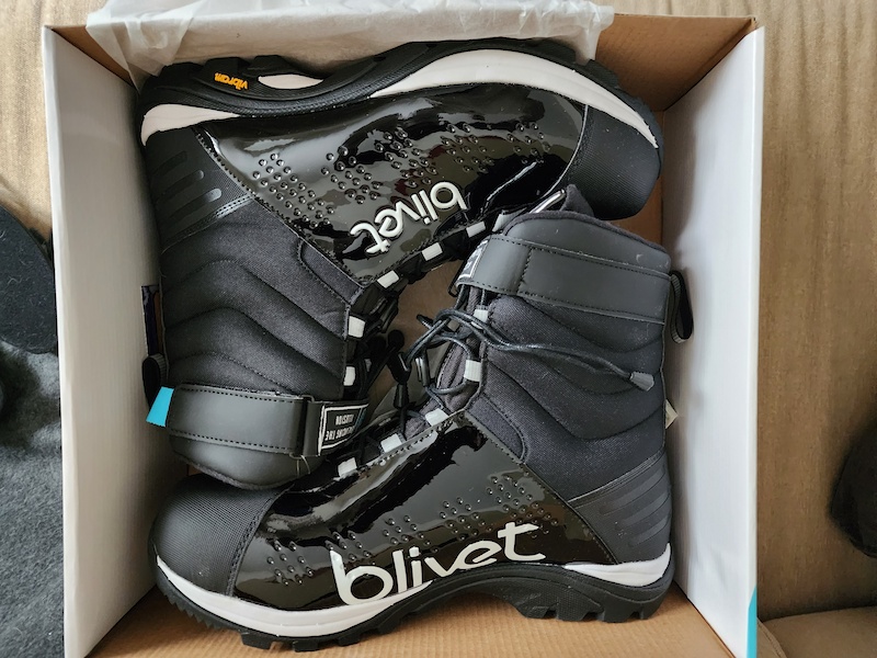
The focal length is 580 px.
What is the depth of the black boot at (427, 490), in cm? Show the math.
Edge pixels: (202, 620), (663, 249)
Actual span: about 35.9 cm
Apparent span = sqrt((663 - 202)^2 + (620 - 249)^2) = 592 px
Distance from the camera = focal length * actual span / apparent span = 580 * 35.9 / 592 = 35.2 cm
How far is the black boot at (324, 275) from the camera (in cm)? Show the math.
Edge pixels: (145, 175), (660, 175)
Actual span: about 31.0 cm
Apparent span = 660 - 145 = 515 px
Distance from the camera = focal length * actual span / apparent span = 580 * 31.0 / 515 = 34.9 cm
